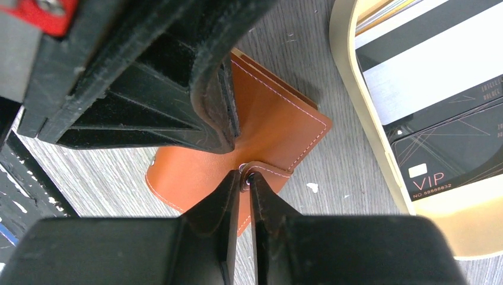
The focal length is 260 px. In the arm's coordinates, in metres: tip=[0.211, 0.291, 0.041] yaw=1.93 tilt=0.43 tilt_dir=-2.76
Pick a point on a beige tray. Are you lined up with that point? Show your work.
Beige tray: pixel (463, 209)
Going straight down, the gripper lands at: (243, 176)
Error right in the picture ≈ 0.158 m
Error up in the picture ≈ -0.038 m
Picture right, in the arm's axes = (cos(yaw), sin(yaw)) = (cos(1.93), sin(1.93)) = (-0.352, 0.936)
Picture up, in the arm's axes = (-sin(yaw), cos(yaw)) = (-0.936, -0.352)
Move = error right * picture right + error up * picture up = 0.158 * (-0.352, 0.936) + (-0.038) * (-0.936, -0.352) = (-0.020, 0.161) m
Goal = tip + move = (0.211, 0.291) + (-0.020, 0.161) = (0.191, 0.452) m
Distance to move = sqrt((-0.020)^2 + 0.161^2) = 0.162 m
Lined up (within 0.02 m)? 0.162 >= 0.02, so no
